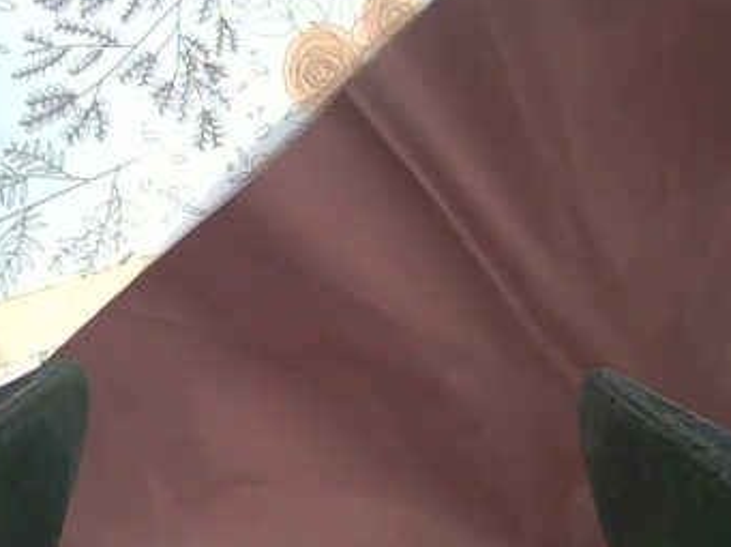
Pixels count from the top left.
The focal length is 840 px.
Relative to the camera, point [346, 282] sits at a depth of 0.389 metres.
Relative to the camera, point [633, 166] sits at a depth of 0.447 metres.
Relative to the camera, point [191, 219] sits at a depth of 0.365 metres.
